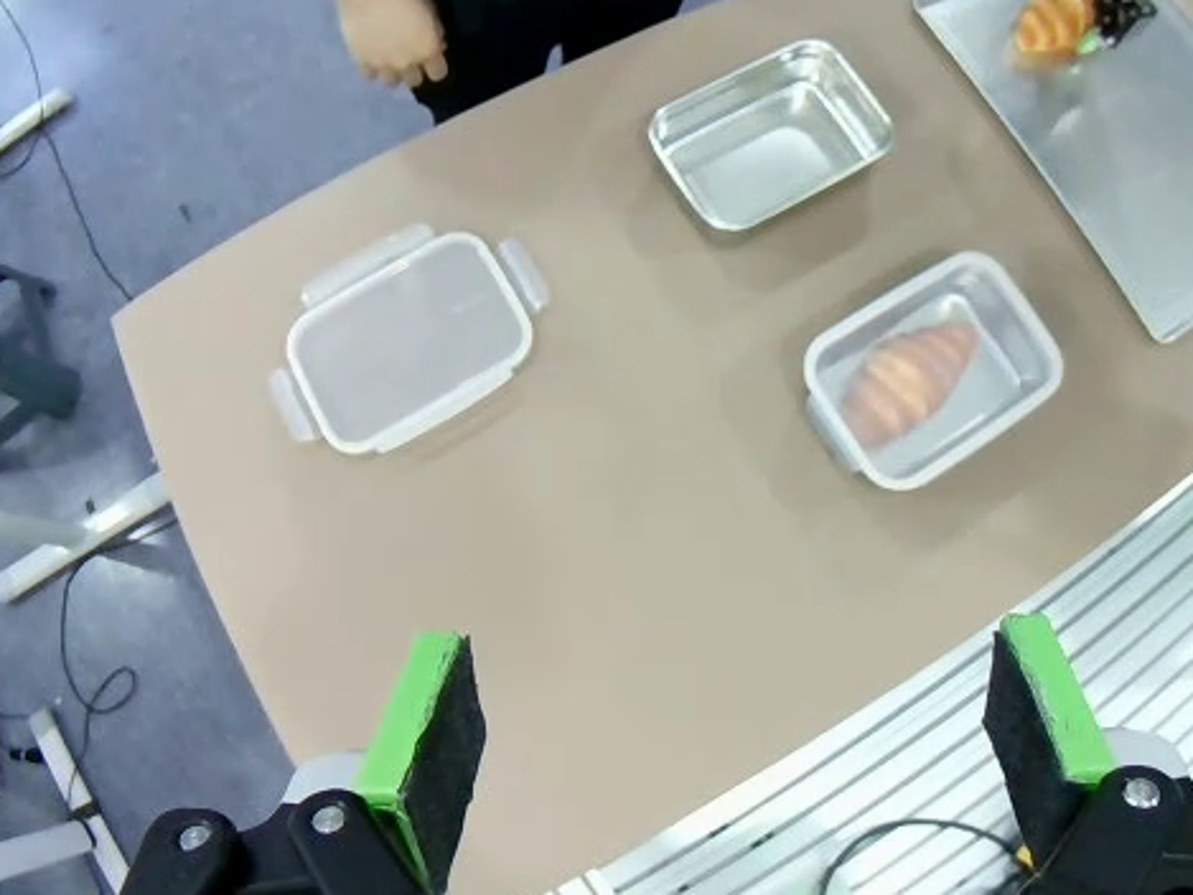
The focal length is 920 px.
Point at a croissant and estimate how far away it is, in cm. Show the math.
Position in the image: (906, 377)
Edge pixels: (879, 346), (940, 407)
Apparent size = sqrt((940 - 879)^2 + (407 - 346)^2) = 86 px
True size ≈ 6.8 cm
Distance from the camera = focal length * true size / apparent size = 920 * 6.8 / 86 = 72.7 cm
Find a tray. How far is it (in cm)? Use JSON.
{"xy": [1151, 138], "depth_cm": 83.1}
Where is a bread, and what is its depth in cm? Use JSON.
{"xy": [1054, 21], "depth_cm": 80.7}
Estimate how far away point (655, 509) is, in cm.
69.6
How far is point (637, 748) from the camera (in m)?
0.651
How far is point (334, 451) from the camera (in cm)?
68.3
